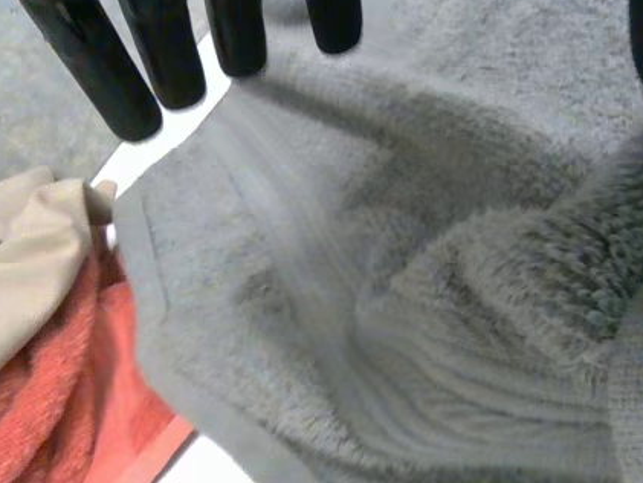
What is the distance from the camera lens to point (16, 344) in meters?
0.24

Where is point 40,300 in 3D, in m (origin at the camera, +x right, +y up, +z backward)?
(-0.120, -0.025, -0.258)

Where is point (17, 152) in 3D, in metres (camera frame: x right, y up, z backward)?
(-0.258, 0.076, -0.516)

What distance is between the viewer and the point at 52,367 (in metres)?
0.25

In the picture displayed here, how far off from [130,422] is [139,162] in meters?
0.29

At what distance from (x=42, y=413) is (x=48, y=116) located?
0.35m

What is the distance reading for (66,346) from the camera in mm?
258

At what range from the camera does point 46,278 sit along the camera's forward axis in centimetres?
26.6

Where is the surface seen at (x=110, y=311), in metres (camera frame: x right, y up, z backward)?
(-0.104, -0.034, -0.298)

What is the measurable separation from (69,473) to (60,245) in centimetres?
10.2

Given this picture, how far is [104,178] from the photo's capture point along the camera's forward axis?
528mm

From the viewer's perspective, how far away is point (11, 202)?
455 millimetres

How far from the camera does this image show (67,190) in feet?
1.04

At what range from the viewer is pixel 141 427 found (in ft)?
0.75

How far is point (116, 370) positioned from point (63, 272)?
0.05 meters

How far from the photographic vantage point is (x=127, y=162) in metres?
0.50
